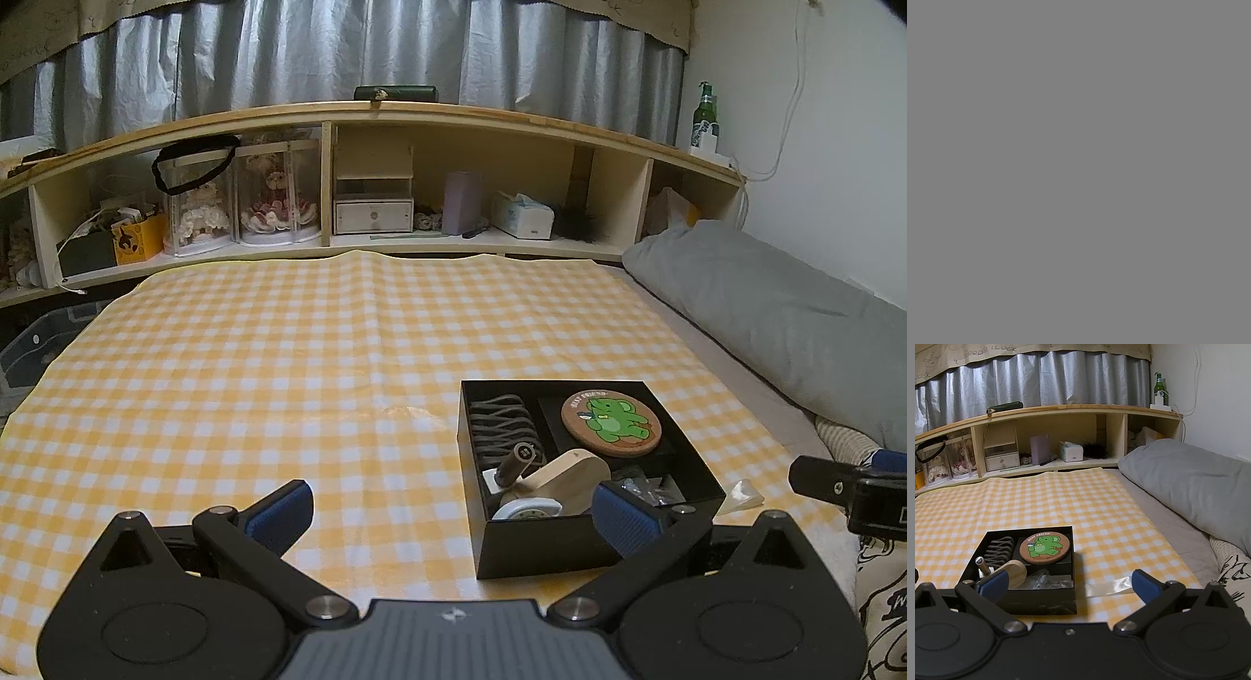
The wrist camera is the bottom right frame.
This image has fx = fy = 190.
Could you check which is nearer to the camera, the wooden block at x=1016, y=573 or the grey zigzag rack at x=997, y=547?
the wooden block

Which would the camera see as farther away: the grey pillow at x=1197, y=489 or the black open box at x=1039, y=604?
the grey pillow

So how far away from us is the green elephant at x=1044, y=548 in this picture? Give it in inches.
14.0 inches

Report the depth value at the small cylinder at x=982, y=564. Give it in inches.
11.3 inches

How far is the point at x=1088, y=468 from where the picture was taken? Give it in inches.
35.9 inches

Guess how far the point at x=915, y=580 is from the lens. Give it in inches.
5.4 inches

